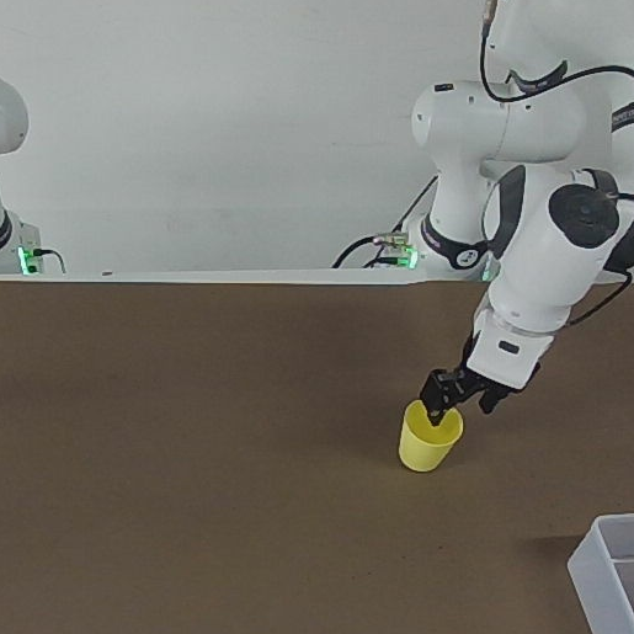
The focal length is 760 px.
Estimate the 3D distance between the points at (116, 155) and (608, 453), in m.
1.232
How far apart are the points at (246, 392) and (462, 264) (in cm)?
48.2
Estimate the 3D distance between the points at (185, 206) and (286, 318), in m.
0.781
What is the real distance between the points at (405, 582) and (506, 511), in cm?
17.8
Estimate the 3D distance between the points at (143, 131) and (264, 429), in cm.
93.8
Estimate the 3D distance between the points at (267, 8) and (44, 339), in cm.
84.4
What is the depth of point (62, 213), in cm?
186.8
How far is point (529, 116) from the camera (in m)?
1.091
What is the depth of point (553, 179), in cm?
76.3
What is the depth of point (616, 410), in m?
1.102
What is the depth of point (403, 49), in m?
1.562
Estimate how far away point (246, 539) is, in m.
0.974
